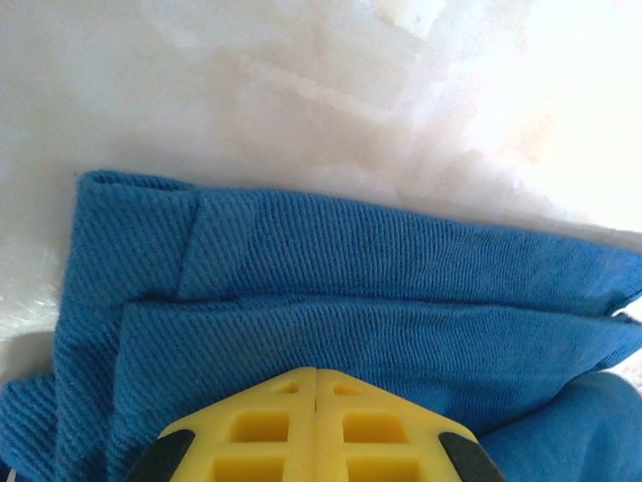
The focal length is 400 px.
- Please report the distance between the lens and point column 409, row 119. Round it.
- 8cm.
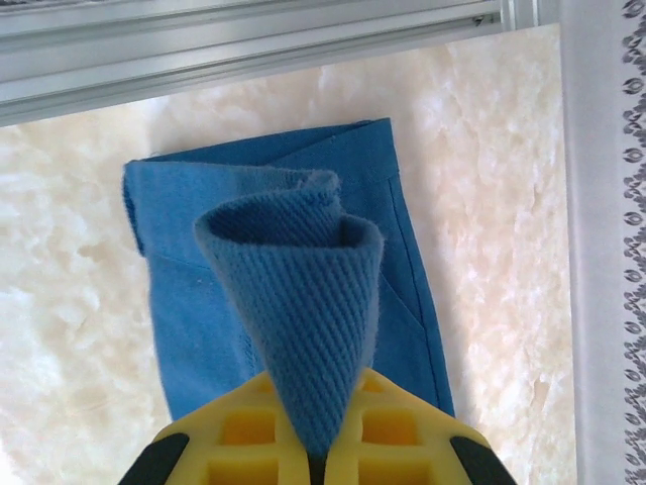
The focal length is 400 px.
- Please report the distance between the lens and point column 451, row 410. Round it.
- 37cm.
